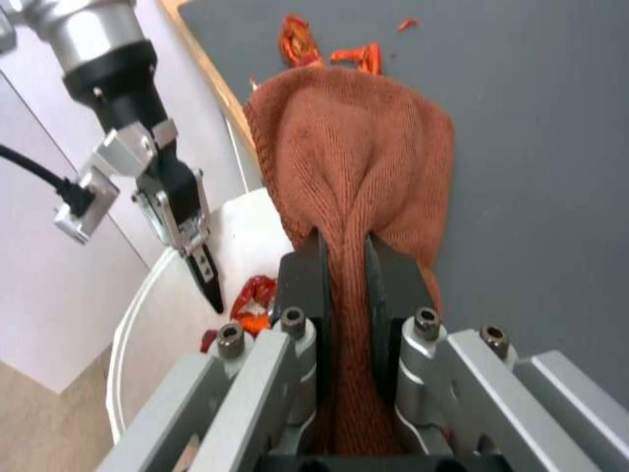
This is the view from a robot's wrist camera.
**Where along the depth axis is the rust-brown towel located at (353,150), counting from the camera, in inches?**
roughly 5.5 inches

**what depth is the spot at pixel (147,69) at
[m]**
roughly 0.271 metres

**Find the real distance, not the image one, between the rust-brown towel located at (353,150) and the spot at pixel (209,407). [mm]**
roughly 96 millimetres

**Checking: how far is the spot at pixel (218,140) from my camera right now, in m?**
roughly 1.007 metres

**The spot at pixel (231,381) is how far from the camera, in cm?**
roughly 8.4 centimetres

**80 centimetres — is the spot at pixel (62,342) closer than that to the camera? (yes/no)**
no

